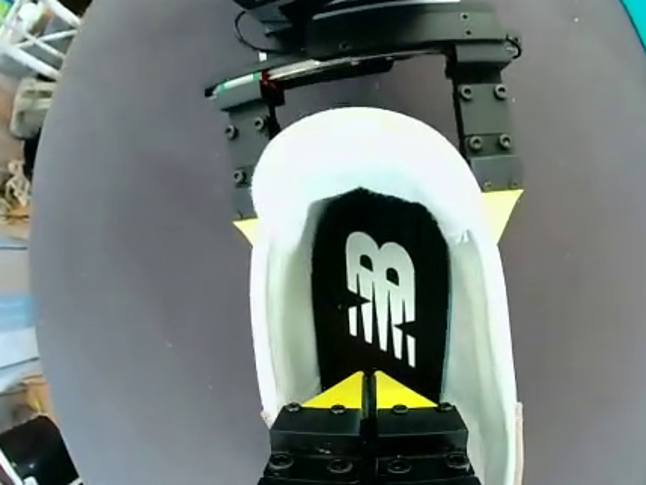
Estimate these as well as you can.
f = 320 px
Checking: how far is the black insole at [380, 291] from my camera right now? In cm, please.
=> 12.4 centimeters
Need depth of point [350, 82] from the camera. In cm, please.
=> 18.1 centimeters
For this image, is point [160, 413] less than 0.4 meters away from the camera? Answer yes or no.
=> Yes
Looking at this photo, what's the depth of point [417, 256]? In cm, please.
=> 11.8 centimeters
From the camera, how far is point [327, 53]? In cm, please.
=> 10.4 centimeters
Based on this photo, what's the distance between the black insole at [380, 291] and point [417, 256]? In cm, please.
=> 2.1 centimeters
